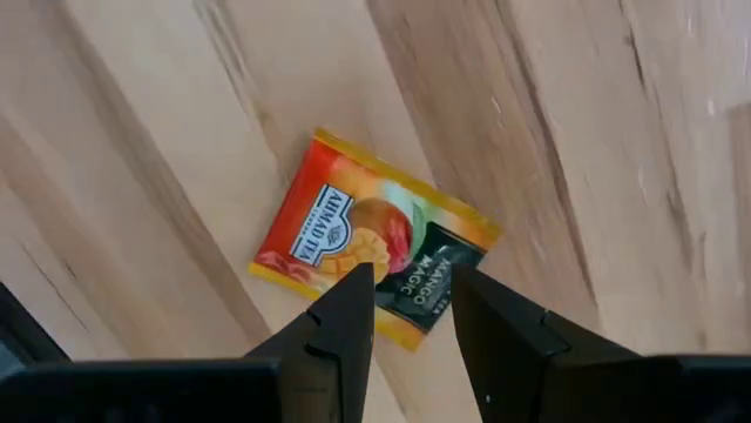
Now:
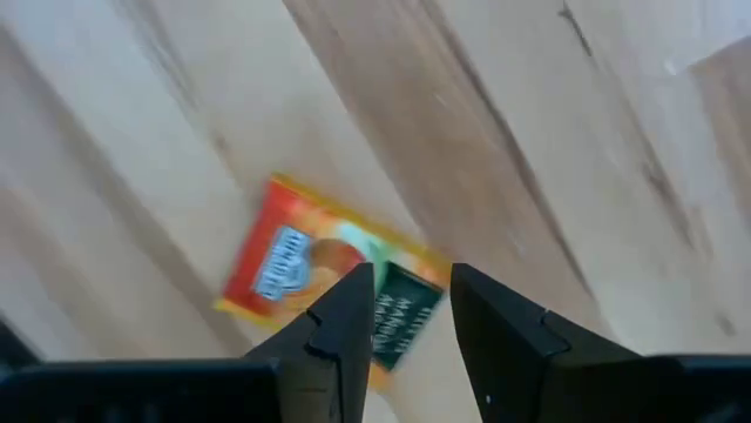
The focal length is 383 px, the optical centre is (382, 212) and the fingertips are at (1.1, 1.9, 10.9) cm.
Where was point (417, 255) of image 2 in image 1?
[460, 216]
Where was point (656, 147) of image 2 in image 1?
[679, 177]
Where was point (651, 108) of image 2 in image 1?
[685, 142]
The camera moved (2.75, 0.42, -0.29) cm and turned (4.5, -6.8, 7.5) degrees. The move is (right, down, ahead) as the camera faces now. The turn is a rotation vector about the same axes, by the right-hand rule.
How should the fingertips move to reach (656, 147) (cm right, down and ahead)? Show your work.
In image 1: (679, 177)
Lens distortion: small
Corrected for the turn = (679, 177) rotated by (-4.5, 6.8, -7.5) degrees = (750, 160)
Parallax in x = 750 − 656 = 94 px
Pixels from centre = 750 − 382 = 368 px
Depth = (focal length × move right − pixels from centre × move ahead) / parallax = (383 × 2.75 − 368 × (-0.29)) / 94 = (1053.25 − (-106.72)) / 94 = 1159.97 / 94 = 12.3 cm
Right of the camera = (x − centre x) × depth / focal length = (656 − 382) × 12.3 / 383 = 8.8 cm
Down from the camera = (y − centre y) × depth / focal length = (147 − 212) × 12.3 / 383 = -2.1 cm
From the fingertips = (right, down, depth) − fingertips = (8.8, -2.1, 12.3) − (1.1, 1.9, 10.9) = (7.7, -4.0, 1.4) cm
Would the fingertips close on that exact spot? no
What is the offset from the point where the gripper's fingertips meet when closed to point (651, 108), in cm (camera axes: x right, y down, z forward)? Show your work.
In image 1: (685, 142)
Lens distortion: small
Corrected for the turn = (685, 142) rotated by (-4.5, 6.8, -7.5) degrees = (749, 121)
Parallax in x = 749 − 651 = 98 px
Pixels from centre = 749 − 382 = 367 px
Depth = (focal length × move right − pixels from centre × move ahead) / parallax = (383 × 2.75 − 367 × (-0.29)) / 98 = (1053.25 − (-106.43)) / 98 = 1159.68 / 98 = 11.8 cm
Right of the camera = (x − centre x) × depth / focal length = (651 − 382) × 11.8 / 383 = 8.3 cm
Down from the camera = (y − centre y) × depth / focal length = (108 − 212) × 11.8 / 383 = -3.2 cm
From the fingertips = (right, down, depth) − fingertips = (8.3, -3.2, 11.8) − (1.1, 1.9, 10.9) = (7.2, -5.1, 0.9) cm
Would the fingertips close on that exact spot? no
